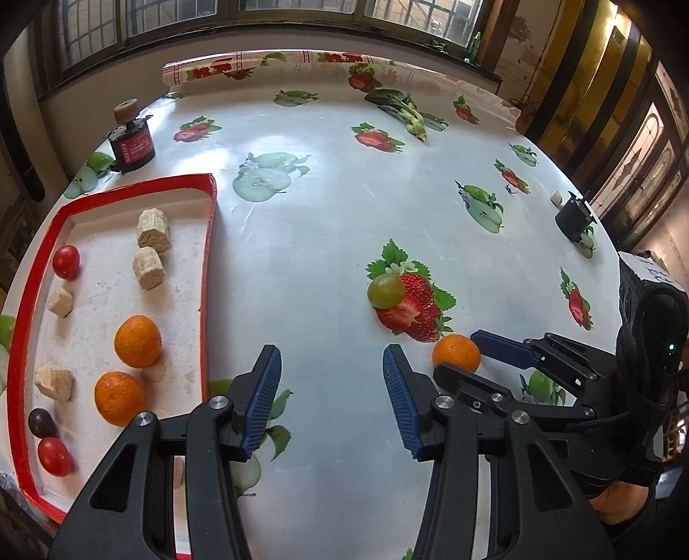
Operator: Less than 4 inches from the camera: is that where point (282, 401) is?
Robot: No.
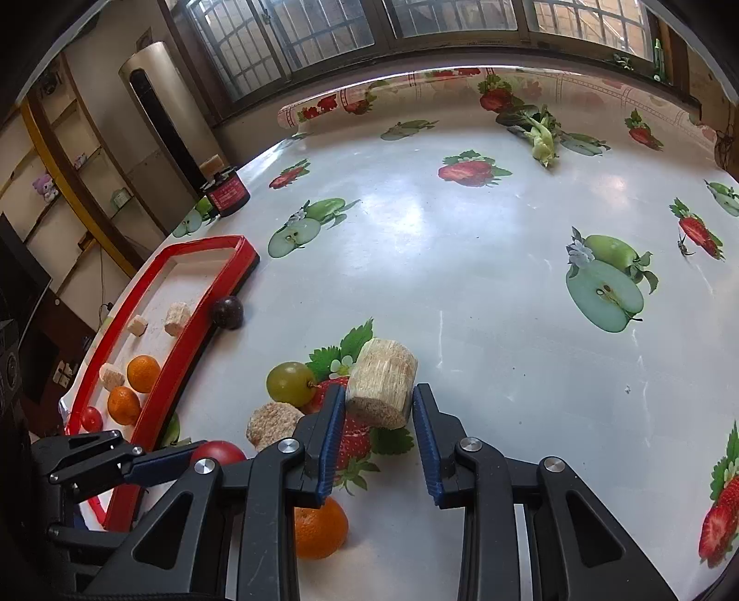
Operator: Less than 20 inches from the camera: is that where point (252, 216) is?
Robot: Yes.
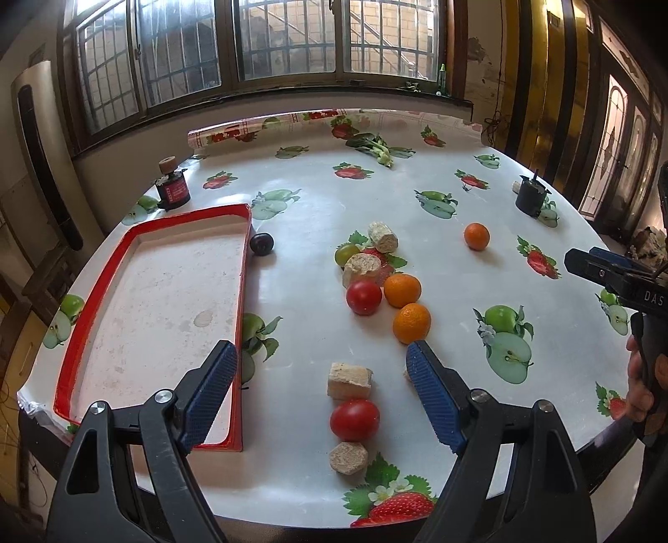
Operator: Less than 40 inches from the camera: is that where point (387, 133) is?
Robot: Yes.
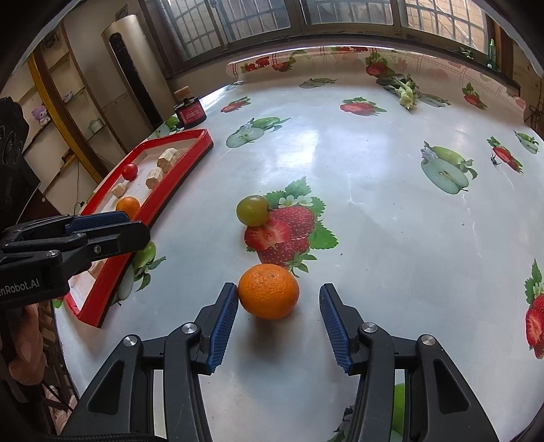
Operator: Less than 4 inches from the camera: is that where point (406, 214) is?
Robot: No.
